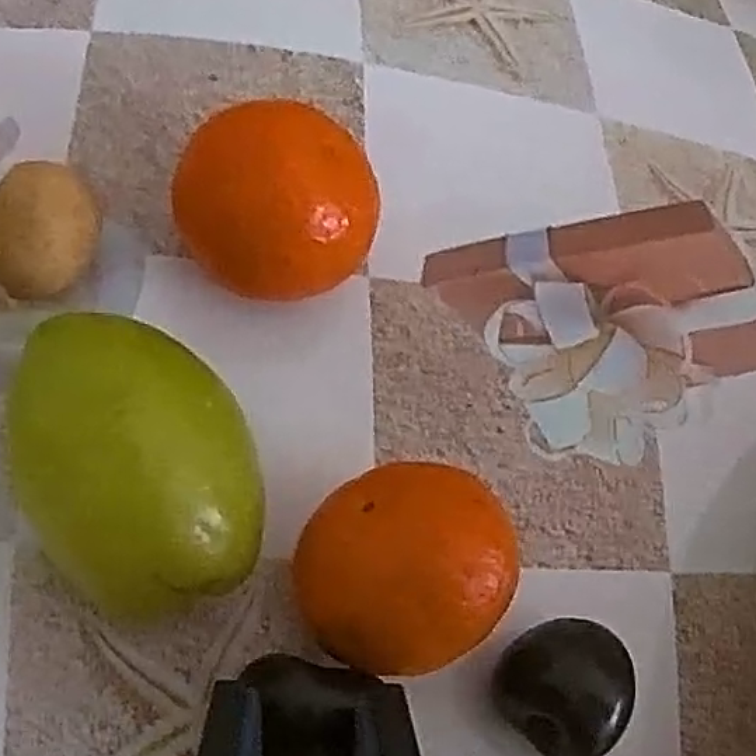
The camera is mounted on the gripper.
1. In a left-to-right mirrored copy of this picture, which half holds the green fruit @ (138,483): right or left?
right
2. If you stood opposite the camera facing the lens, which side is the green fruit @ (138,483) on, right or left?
right
